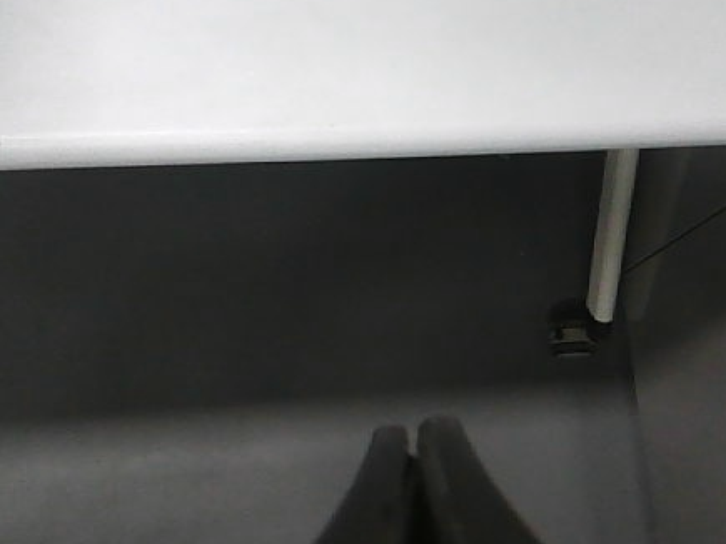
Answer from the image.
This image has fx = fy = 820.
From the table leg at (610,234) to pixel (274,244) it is 45.6 cm.
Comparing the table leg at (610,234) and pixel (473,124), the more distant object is the table leg at (610,234).
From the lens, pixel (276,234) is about 116.0 cm away.
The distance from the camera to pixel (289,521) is 107.3 cm.
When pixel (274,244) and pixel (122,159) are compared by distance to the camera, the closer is pixel (122,159).
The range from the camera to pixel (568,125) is 39.8 cm.
